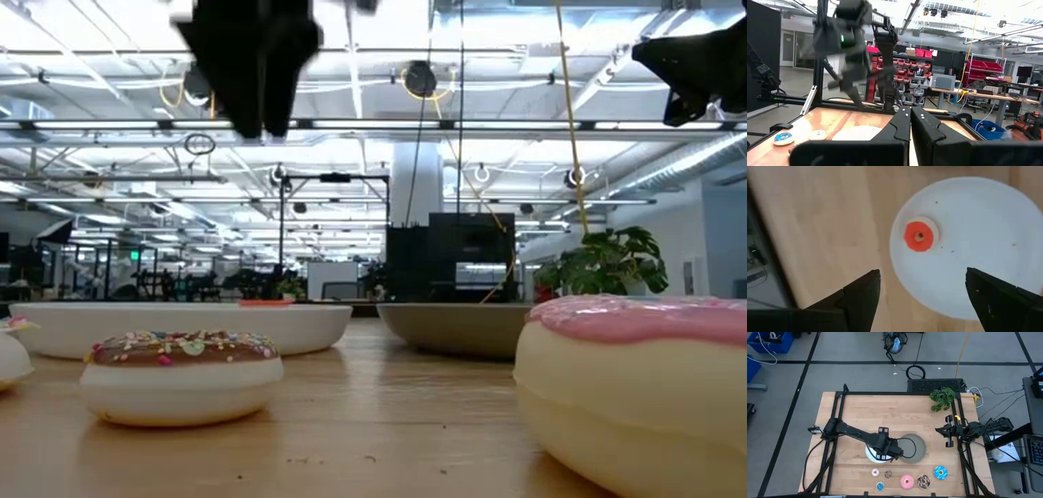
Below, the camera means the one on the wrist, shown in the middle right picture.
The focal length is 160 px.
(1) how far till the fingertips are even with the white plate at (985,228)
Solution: 0.102m
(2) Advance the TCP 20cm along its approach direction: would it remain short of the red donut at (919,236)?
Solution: No
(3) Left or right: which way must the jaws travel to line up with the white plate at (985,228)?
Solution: Right
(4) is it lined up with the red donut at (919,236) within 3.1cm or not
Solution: Yes
